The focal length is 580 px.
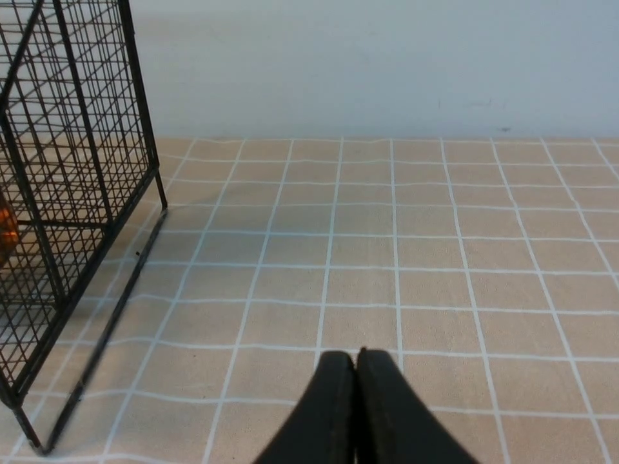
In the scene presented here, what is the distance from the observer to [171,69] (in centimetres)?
57.9

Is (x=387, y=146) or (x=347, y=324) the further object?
(x=387, y=146)

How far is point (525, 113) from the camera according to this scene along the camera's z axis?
572 millimetres

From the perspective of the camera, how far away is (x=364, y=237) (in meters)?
0.445

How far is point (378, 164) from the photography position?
1.784 feet

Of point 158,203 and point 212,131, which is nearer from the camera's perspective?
point 158,203

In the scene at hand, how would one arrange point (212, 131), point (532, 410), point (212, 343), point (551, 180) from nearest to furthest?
point (532, 410) → point (212, 343) → point (551, 180) → point (212, 131)

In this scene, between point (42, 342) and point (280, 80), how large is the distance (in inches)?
14.10

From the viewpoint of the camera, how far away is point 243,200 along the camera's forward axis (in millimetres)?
502

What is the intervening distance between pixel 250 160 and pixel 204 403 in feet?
0.963

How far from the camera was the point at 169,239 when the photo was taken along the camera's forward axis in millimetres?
457

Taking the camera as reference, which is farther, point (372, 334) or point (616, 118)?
point (616, 118)

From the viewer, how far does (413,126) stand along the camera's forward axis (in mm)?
590

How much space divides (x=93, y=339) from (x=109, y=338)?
10mm

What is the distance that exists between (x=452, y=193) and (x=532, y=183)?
7.2cm

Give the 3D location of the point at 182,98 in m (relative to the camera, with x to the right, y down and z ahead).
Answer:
(-0.126, -0.133, 0.595)

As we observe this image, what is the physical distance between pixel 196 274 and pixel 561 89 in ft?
1.269

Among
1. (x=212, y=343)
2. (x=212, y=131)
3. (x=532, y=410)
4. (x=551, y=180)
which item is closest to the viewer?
(x=532, y=410)

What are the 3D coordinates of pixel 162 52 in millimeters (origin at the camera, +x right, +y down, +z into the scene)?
(-139, -171, 569)

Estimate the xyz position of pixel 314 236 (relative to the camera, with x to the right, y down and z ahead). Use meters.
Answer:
(0.004, 0.003, 0.451)

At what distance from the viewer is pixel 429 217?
1.517 feet

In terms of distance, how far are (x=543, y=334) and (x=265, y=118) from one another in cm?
36.1

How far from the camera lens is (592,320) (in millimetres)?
351
